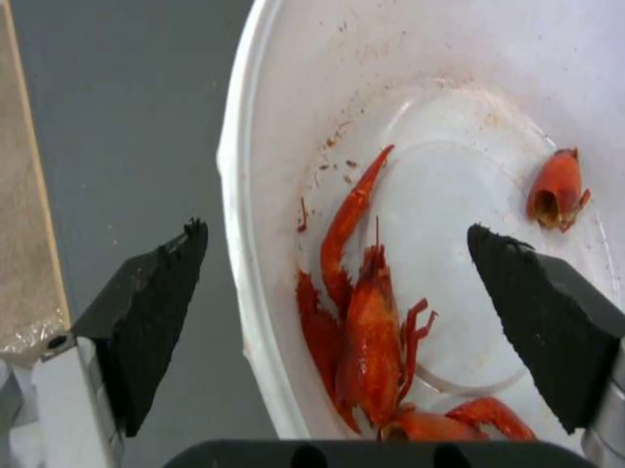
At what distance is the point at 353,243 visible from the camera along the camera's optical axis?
0.588 feet

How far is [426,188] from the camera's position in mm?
195

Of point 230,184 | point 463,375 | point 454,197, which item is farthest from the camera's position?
point 454,197

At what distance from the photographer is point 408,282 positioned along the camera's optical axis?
18.0cm

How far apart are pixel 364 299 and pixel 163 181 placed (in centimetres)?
12.5

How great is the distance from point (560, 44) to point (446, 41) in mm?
60

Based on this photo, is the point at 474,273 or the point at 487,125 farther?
the point at 487,125

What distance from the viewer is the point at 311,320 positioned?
15.7 cm

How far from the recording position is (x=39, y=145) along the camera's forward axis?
18.1 centimetres

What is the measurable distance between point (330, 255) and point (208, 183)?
0.079 meters

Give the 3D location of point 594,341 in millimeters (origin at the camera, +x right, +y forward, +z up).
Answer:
(64, 71, -19)

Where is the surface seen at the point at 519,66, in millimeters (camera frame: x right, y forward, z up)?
(126, 191, 76)

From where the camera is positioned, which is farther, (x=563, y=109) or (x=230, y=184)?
(x=563, y=109)

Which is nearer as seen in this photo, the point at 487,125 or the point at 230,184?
the point at 230,184

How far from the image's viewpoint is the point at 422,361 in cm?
17.0

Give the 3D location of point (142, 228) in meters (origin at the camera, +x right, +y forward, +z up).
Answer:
(-0.095, 0.175, 0.002)

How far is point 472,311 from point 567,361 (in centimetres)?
10.3

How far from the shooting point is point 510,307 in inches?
3.86

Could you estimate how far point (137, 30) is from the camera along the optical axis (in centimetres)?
20.6

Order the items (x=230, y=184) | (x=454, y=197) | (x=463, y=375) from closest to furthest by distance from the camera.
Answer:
(x=230, y=184) → (x=463, y=375) → (x=454, y=197)

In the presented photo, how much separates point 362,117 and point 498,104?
9.1 centimetres

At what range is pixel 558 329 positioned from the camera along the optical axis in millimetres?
81

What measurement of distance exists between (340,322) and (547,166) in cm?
14.6
